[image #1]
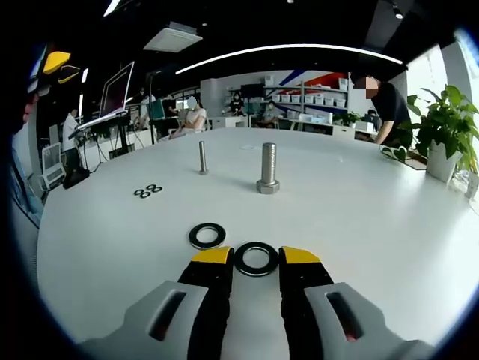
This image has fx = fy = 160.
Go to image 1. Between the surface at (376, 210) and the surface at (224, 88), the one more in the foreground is the surface at (376, 210).
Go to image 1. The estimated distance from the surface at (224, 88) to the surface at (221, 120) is 93.3 in.
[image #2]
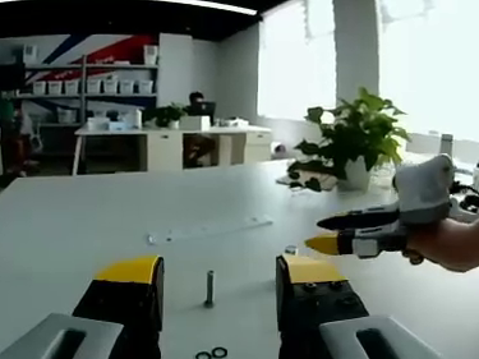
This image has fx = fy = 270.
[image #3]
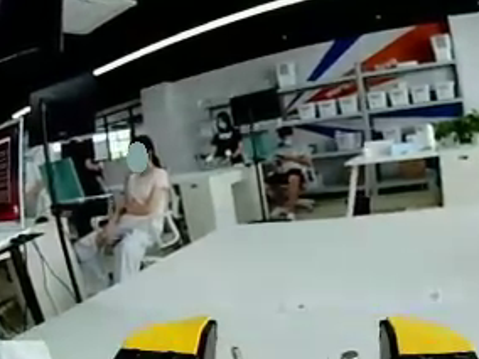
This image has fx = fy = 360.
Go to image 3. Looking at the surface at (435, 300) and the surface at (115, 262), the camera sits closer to the surface at (435, 300).
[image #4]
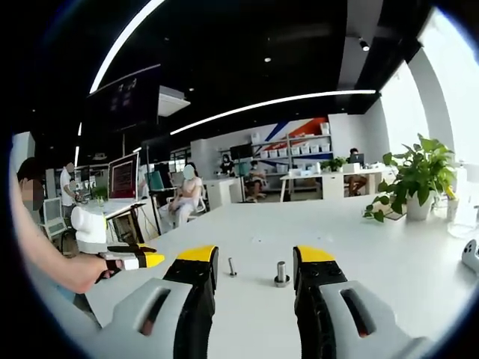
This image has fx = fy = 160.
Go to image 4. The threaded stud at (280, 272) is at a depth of 11.6 in.
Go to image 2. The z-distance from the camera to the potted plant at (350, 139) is 31.9 in.
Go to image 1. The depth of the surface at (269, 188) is 8.7 in.
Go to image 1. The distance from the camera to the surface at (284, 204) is 7.9 in.
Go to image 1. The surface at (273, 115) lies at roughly 164.5 in from the camera.
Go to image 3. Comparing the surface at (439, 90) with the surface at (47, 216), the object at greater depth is the surface at (439, 90).
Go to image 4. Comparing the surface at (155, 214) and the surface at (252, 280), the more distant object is the surface at (155, 214).
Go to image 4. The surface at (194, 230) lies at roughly 28.2 in from the camera.
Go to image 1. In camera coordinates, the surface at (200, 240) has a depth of 5.5 in.
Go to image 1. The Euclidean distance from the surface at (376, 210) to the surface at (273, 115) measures 174.2 in.
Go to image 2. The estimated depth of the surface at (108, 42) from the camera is 155.3 in.
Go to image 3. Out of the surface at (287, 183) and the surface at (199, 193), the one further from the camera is the surface at (287, 183).
